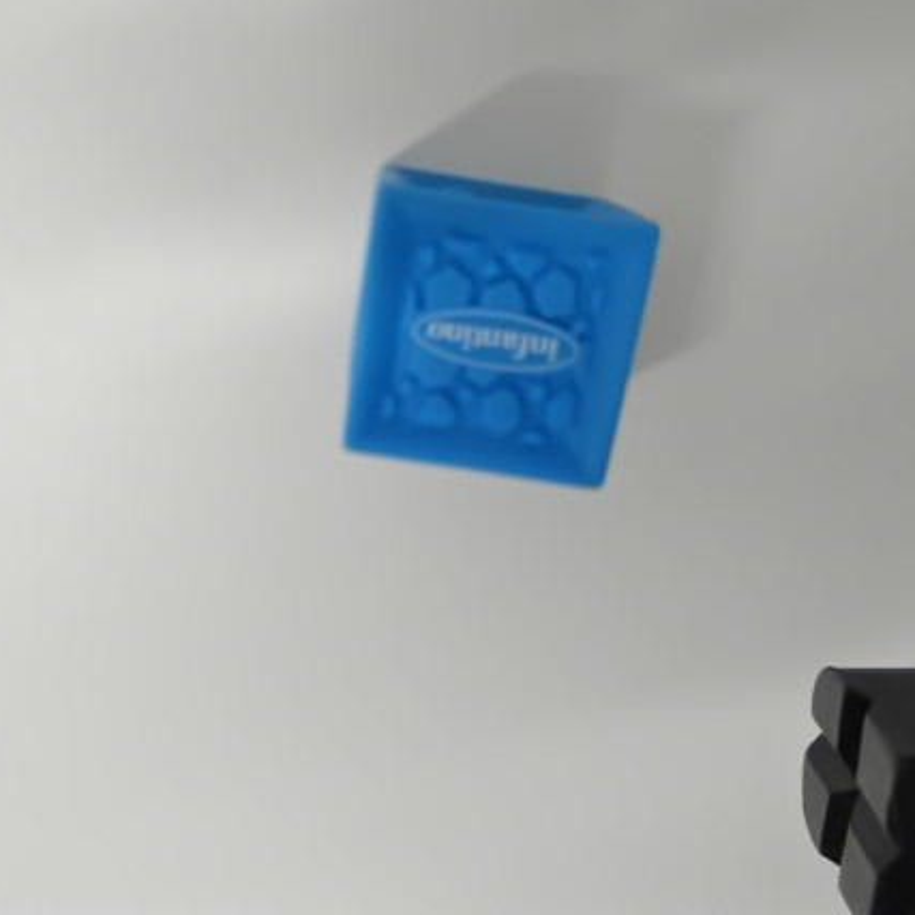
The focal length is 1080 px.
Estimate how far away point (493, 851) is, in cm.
30.0
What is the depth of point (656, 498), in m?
0.272
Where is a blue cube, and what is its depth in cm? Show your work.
Pixel: (502, 292)
Opposite edges: (361, 306), (634, 350)
Apparent span = √((634 − 361)² + (350 − 306)²) = 277 px
Real span ≈ 5.4 cm
Depth = focal length × real span / apparent span = 1080 × 5.4 / 277 = 21.1 cm
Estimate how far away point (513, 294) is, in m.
0.210
